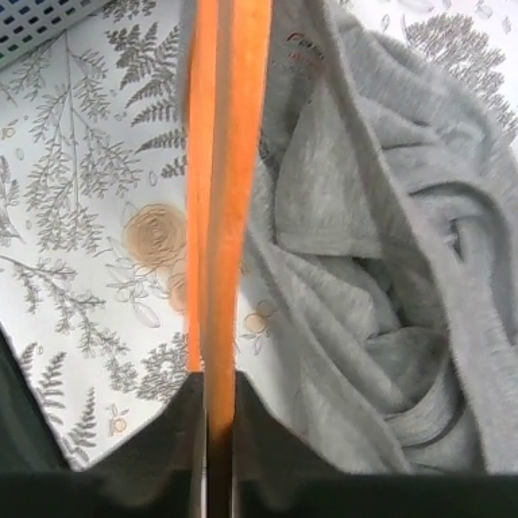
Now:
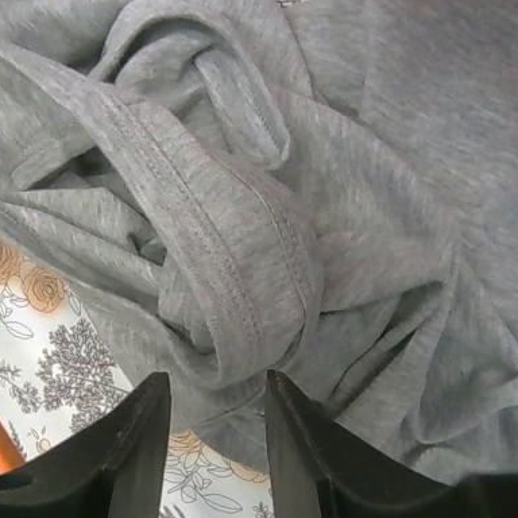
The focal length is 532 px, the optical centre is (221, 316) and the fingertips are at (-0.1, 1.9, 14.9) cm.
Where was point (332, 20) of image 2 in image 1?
out of view
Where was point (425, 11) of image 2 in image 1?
out of view
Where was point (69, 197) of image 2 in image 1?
[329, 280]
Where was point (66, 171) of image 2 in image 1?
[339, 261]
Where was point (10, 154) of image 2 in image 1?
[304, 224]
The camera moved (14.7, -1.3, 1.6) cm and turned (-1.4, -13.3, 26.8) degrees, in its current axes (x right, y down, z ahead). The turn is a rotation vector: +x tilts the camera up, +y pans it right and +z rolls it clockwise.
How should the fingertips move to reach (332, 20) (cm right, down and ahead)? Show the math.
In image 1: out of view, so can't triangulate
Depth ~ 21.3 cm
Right of the camera ~ 4.5 cm
Down from the camera ~ -12.0 cm
Offset = (right, down, depth) - fingertips = (4.5, -12.0, 21.3) - (-0.1, 1.9, 14.9) = (4.6, -13.9, 6.4) cm
If I closed now, would that point be between the fingertips? no
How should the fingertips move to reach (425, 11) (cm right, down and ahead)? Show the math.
In image 1: out of view, so can't triangulate
Depth ~ 19.7 cm
Right of the camera ~ 7.7 cm
Down from the camera ~ -11.5 cm
Offset = (right, down, depth) - fingertips = (7.7, -11.5, 19.7) - (-0.1, 1.9, 14.9) = (7.8, -13.4, 4.8) cm
If I closed now, would that point be between the fingertips? no
